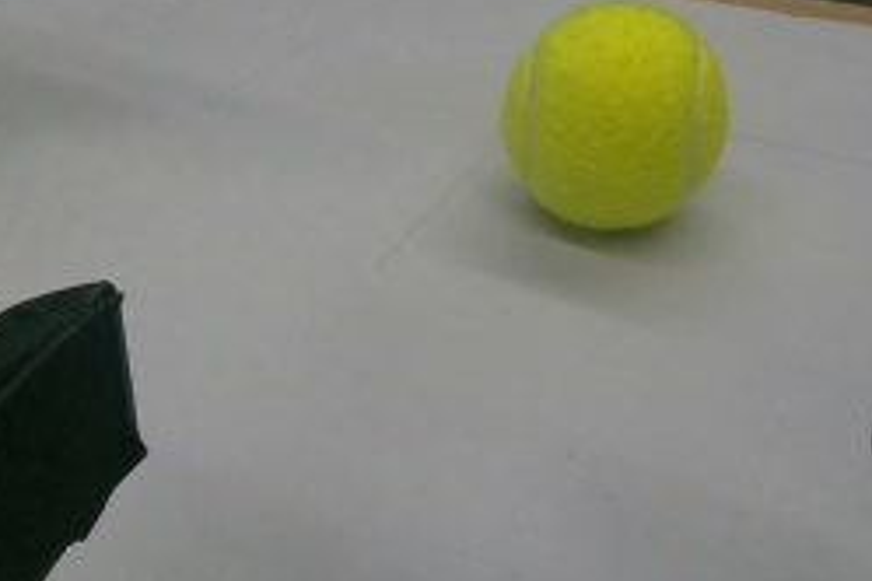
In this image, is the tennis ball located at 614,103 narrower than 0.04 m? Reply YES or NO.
NO
